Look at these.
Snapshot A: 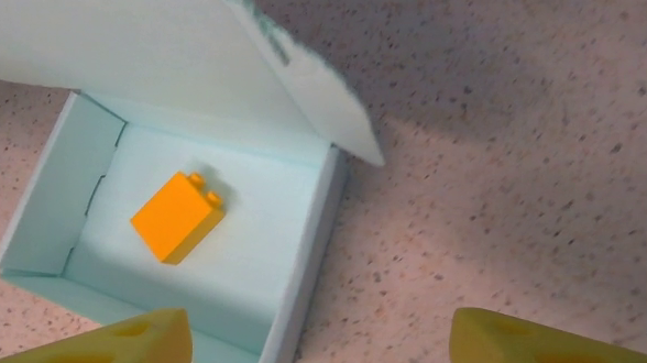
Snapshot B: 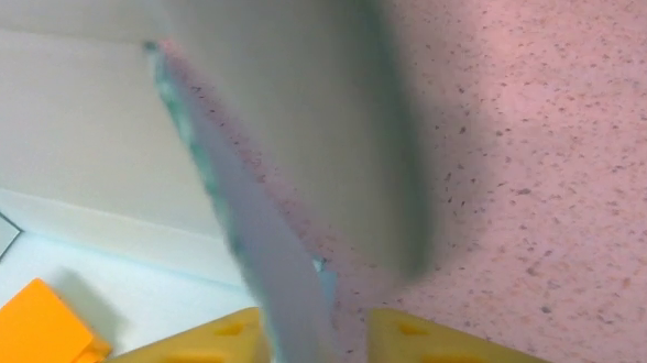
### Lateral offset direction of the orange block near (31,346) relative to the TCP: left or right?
That's left.

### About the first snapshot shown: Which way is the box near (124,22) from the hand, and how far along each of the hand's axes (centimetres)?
5.6 cm to the left, 5.5 cm up and 6.2 cm forward, relative to the hand.

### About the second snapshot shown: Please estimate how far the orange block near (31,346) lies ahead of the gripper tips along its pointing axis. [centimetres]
About 3.6 cm.

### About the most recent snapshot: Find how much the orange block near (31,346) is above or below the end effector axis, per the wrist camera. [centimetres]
Target offset 4.7 cm down.

